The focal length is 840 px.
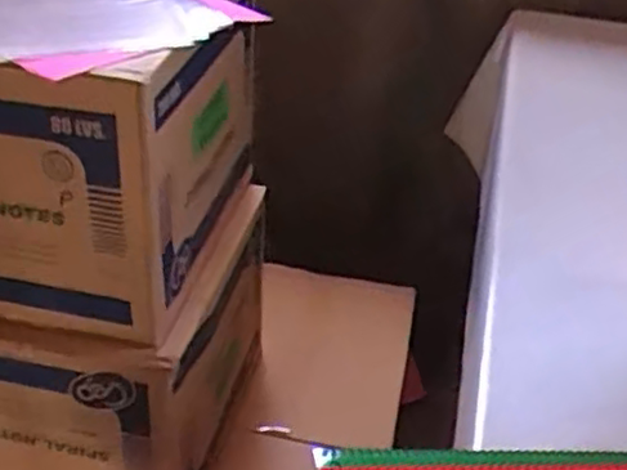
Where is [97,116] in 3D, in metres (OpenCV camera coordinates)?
(-0.186, -0.102, 0.720)

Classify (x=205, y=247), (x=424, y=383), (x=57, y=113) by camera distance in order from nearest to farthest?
(x=57, y=113) < (x=205, y=247) < (x=424, y=383)

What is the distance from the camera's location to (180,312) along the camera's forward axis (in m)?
0.877

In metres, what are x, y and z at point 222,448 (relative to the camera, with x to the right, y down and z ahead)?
(-0.127, 0.298, 1.154)

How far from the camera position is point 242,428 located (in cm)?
115.2

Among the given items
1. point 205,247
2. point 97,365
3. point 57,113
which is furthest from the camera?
point 205,247

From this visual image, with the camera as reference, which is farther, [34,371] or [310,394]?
[310,394]

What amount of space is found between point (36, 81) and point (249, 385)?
70.7 centimetres

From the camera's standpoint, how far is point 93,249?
80.0cm

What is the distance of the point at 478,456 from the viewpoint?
58.1 centimetres

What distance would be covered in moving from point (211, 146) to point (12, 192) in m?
0.236

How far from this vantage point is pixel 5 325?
85.8 cm

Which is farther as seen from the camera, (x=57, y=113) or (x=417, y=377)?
(x=417, y=377)

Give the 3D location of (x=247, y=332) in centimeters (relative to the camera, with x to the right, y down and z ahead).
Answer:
(-9.0, 13.4, 115.0)

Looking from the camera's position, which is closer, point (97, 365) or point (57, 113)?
point (57, 113)

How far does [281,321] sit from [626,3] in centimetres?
79.8

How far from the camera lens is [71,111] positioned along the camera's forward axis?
72.3 centimetres

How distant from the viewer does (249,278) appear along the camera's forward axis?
1.117 metres

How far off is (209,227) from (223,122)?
12.0 cm

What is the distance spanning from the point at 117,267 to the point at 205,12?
0.854ft

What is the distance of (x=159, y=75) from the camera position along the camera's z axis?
0.745m

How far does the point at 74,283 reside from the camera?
2.718ft

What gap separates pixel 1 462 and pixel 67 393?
6.28 inches
